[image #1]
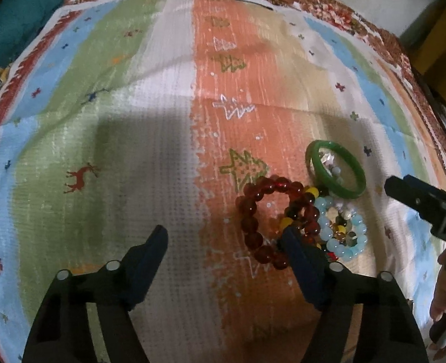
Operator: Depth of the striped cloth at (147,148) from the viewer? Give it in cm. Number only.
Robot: 14.9
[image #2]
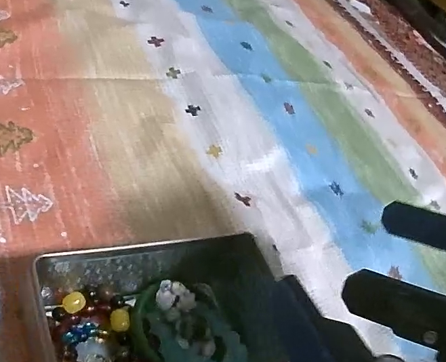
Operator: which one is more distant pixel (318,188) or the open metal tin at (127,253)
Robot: pixel (318,188)
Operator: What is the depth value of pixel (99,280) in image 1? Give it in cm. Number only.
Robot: 6.1
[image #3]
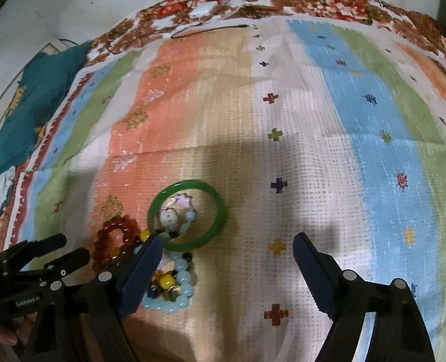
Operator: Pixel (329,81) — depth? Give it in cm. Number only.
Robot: 21.4
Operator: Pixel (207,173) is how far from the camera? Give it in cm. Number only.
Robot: 19.7
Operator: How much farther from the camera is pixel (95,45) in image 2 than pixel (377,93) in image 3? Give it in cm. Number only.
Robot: 23.7
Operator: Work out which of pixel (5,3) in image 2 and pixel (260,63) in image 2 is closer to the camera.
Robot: pixel (5,3) in image 2
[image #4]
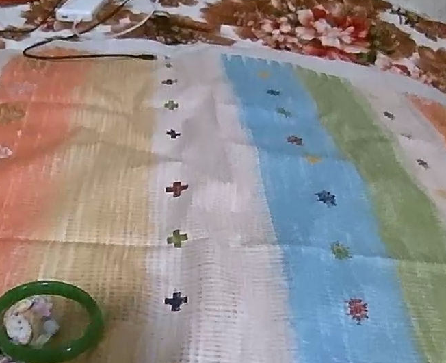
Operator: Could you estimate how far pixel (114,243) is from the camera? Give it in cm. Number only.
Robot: 31.4
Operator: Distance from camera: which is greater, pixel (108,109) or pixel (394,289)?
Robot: pixel (108,109)
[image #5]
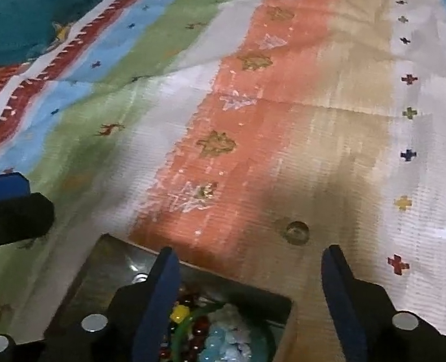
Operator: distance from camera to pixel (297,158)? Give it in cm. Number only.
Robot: 32.2
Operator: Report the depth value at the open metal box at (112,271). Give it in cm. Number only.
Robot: 24.6
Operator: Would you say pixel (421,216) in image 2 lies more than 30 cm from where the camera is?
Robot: no
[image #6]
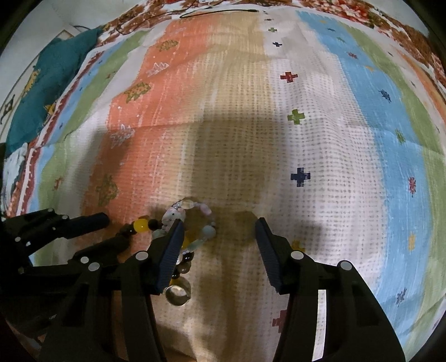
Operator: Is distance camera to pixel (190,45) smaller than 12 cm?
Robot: no
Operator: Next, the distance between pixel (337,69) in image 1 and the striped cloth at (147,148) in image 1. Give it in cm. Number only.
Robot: 36.0
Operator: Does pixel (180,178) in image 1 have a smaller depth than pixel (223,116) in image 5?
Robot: yes
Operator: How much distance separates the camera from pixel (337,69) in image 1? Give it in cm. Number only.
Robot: 27.0
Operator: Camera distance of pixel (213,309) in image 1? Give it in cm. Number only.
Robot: 11.5
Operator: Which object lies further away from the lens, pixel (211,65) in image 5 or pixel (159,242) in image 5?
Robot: pixel (211,65) in image 5
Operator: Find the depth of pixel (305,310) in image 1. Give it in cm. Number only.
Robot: 12.7
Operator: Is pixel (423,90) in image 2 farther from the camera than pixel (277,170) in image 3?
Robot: yes
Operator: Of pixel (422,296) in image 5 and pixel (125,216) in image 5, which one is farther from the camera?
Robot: pixel (125,216) in image 5
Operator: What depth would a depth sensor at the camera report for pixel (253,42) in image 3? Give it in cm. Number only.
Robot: 31.6
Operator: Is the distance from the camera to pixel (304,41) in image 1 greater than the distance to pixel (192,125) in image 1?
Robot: yes
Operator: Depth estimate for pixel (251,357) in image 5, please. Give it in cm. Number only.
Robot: 21.8
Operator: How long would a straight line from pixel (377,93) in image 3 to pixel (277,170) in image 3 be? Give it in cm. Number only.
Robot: 20.5
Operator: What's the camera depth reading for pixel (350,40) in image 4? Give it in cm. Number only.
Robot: 79.8
